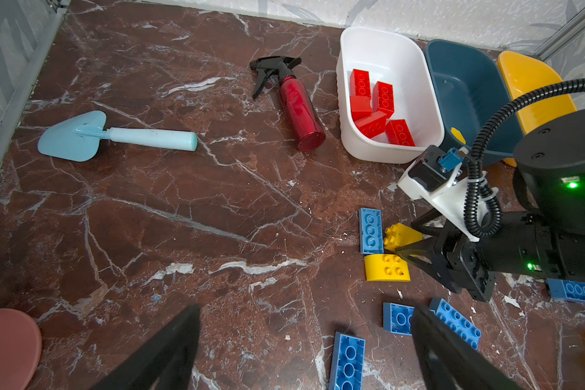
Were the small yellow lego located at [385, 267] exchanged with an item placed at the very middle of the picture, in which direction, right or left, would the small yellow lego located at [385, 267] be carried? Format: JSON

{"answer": "left"}

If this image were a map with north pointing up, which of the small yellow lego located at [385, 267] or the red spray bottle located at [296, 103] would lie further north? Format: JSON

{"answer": "the red spray bottle"}

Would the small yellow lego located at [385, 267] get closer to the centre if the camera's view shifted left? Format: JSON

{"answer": "no"}

